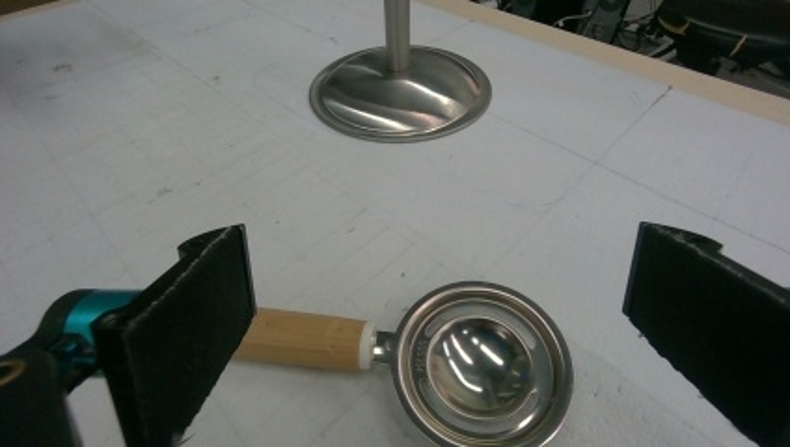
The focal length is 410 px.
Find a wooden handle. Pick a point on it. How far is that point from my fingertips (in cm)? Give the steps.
Where the fingertips would meet: pixel (426, 246), depth ≈ 11.2 cm
Wooden handle: pixel (297, 339), depth ≈ 16.4 cm
Forward = object depth − fingertip depth = 16.4 − 11.2 = 5.2 cm
Right of the fingertips ≈ -4.8 cm
Down from the fingertips ≈ 4.1 cm
Straight-line distance = √(forward² + right² + down²) = √(5.2² + (-4.8)² + 4.1²) = 8.2 cm
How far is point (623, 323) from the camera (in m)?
0.181
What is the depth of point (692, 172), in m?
0.246
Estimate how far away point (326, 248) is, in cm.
21.9
